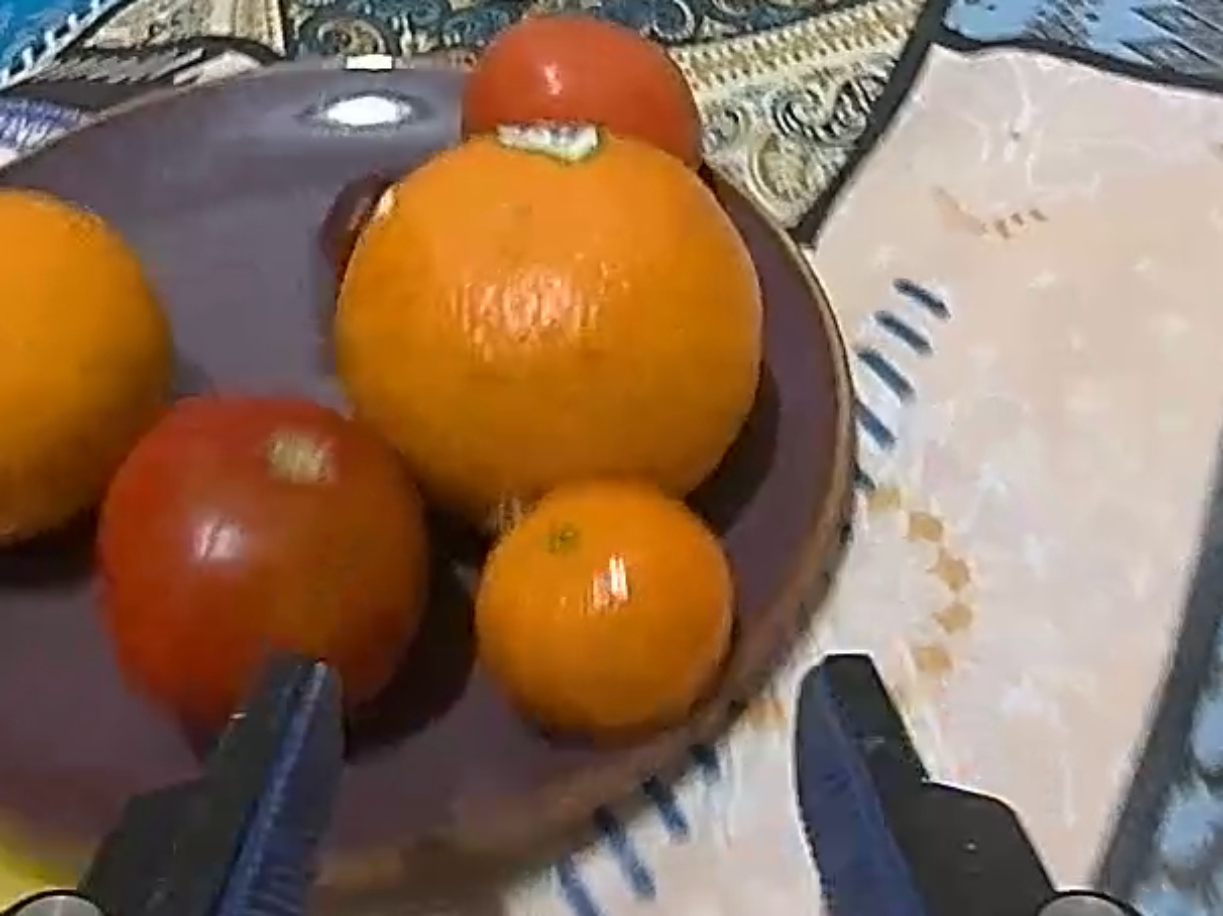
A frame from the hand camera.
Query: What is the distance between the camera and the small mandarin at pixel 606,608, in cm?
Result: 16.1 cm
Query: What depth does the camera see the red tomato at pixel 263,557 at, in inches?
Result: 6.2 in
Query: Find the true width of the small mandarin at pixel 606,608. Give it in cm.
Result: 3.5 cm
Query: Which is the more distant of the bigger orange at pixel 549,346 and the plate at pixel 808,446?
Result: the plate
